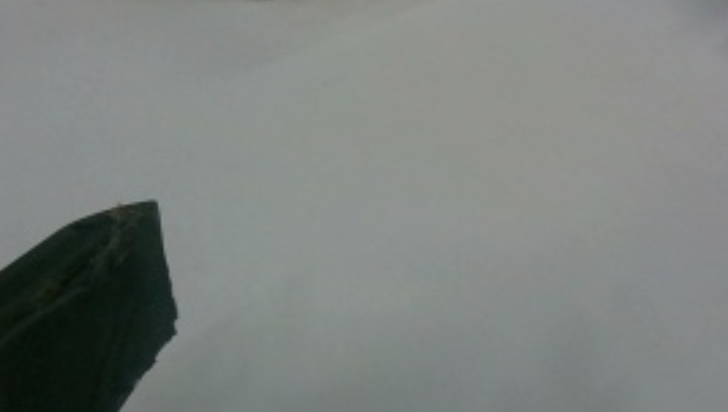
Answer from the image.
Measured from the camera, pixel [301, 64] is 26.8 cm away.
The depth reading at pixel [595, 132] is 24.4 cm.
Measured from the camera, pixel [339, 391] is 16.1 cm away.
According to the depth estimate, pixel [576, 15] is 31.3 cm from the camera.
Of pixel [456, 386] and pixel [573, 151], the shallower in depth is pixel [456, 386].
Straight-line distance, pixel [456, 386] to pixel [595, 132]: 13.6 cm.
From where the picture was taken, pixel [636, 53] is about 29.0 cm away.
